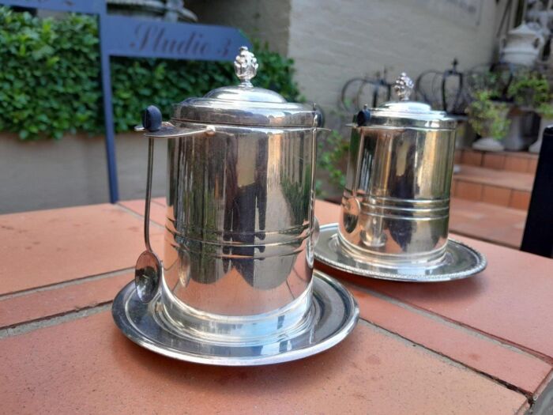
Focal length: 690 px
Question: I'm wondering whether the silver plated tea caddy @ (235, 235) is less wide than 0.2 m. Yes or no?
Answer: Yes.

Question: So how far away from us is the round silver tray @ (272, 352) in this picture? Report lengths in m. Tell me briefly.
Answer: Along the camera's viewing axis, the round silver tray @ (272, 352) is 0.452 m out.

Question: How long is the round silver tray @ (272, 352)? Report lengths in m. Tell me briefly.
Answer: The overall length of the round silver tray @ (272, 352) works out to 0.158 m.

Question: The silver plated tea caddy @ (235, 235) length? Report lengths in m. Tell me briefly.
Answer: At full length, the silver plated tea caddy @ (235, 235) measures close to 0.211 m.

